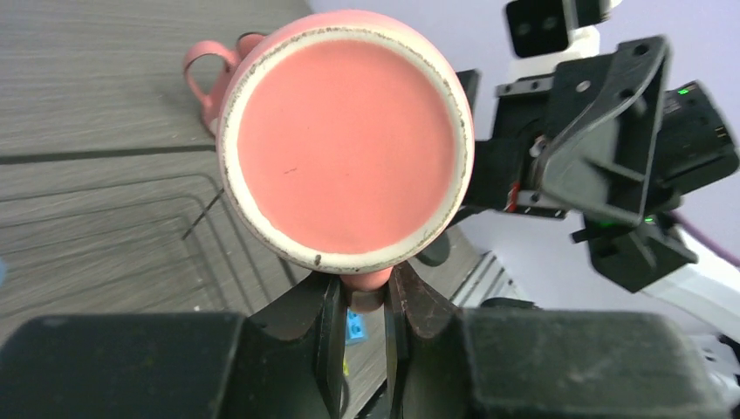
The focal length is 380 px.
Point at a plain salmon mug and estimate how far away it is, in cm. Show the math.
Location: (346, 135)
Endpoints: (287, 24), (403, 260)
Apparent span = sqrt((403 - 287)^2 + (260 - 24)^2) = 263 px
Physical span ≈ 6.0 cm
Distance = focal length * physical span / apparent span = 380 * 6.0 / 263 = 8.7 cm
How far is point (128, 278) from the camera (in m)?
0.34
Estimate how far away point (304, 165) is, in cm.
8.7
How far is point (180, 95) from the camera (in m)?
0.47
